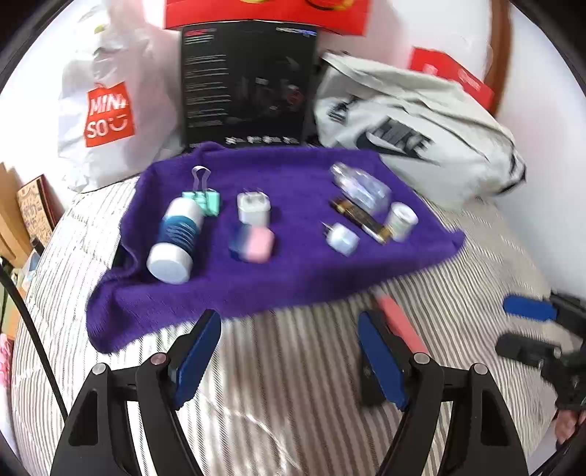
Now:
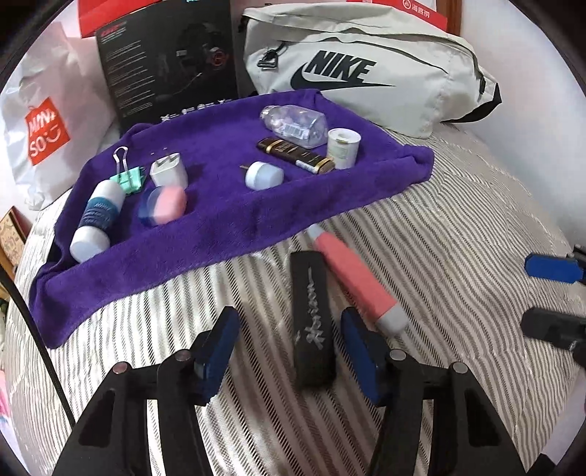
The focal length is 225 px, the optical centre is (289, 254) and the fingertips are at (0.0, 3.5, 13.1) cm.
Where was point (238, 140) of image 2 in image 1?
[309, 190]
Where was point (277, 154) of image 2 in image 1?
[348, 216]
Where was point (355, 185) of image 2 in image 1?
[410, 260]
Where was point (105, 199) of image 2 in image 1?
[190, 220]
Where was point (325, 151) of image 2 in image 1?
[383, 220]
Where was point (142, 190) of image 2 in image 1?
[219, 216]
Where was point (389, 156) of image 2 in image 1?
[435, 236]
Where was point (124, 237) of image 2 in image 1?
[207, 263]
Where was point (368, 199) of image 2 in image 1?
[414, 269]
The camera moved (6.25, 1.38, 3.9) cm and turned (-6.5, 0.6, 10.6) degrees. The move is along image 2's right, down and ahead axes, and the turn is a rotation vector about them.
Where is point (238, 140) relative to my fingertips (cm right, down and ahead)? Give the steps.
Match in image 1: (309, 190)
Lens distortion: too large to triangulate
Depth: about 23.0 cm
Right of the camera: about -5.9 cm
Down from the camera: about -13.1 cm
Offset = (right, down, depth) - fingertips = (-5.9, -13.1, 23.0) - (0.0, 3.5, 13.1) = (-5.9, -16.6, 9.9) cm
Between the fingers? no
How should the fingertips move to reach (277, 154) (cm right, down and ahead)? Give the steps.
Match in image 1: (348, 216)
Lens distortion: small
Without the rotation = (348, 216) rotated by (6.5, -0.6, -10.6) degrees = (337, 179)
Disparity in x = 337 - 277 = 60 px
Pixels from centre = 337 - 289 = 48 px
Depth = (focal length * move right - pixels from centre * move ahead) / disparity = (225 * 6.25 - 48 * 3.9) / 60 = (1406.25 - 187.2) / 60 = 1219.05 / 60 = 20.3 cm
Right of the camera: about -1.2 cm
Down from the camera: about -9.6 cm
Offset = (right, down, depth) - fingertips = (-1.2, -9.6, 20.3) - (0.0, 3.5, 13.1) = (-1.2, -13.1, 7.2) cm
Between the fingers? no
